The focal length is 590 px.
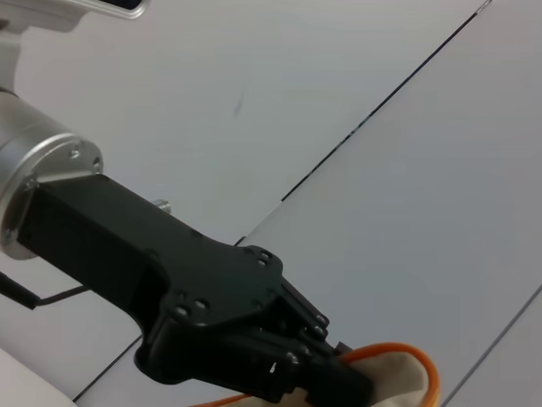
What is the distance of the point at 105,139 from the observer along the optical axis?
2.341ft

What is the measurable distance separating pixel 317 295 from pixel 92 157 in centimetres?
59.6

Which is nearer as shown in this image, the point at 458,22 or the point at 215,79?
the point at 215,79

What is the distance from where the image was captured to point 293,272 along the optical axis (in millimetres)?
813

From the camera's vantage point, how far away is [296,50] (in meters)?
0.805

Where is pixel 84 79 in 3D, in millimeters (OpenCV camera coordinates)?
(-211, -140, 684)

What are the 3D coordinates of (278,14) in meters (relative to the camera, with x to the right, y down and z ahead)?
(0.010, -0.246, 0.778)

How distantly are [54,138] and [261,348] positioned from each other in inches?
4.12

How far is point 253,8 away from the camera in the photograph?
759 millimetres

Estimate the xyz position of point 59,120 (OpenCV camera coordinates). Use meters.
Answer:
(-0.239, -0.094, 0.684)

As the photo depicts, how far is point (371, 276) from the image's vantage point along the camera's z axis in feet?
2.590

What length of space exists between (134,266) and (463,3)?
854 mm

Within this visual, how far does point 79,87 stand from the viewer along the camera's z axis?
0.684m

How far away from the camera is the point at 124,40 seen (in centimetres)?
69.3

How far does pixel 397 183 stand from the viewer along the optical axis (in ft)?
2.754

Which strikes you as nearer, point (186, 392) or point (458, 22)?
point (186, 392)

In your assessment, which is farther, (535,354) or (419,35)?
(419,35)

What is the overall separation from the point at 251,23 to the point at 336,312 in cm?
39.1

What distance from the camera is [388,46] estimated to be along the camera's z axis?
873 mm

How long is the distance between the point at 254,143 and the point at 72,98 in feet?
0.800

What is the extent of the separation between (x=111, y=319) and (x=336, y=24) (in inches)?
19.70
